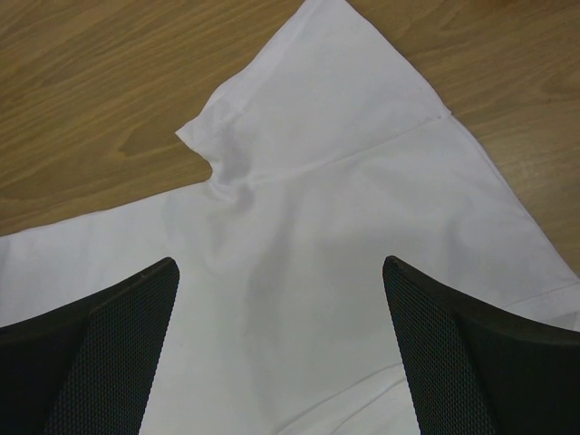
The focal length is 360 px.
Camera-to-point at x=257, y=90 range?
About 27.9 centimeters.
Given 60 centimeters, is the point at x=369, y=416 nearer the camera than that?
Yes.
Which has more distance from the camera: the point at x=127, y=234 or the point at x=292, y=177?
The point at x=127, y=234.
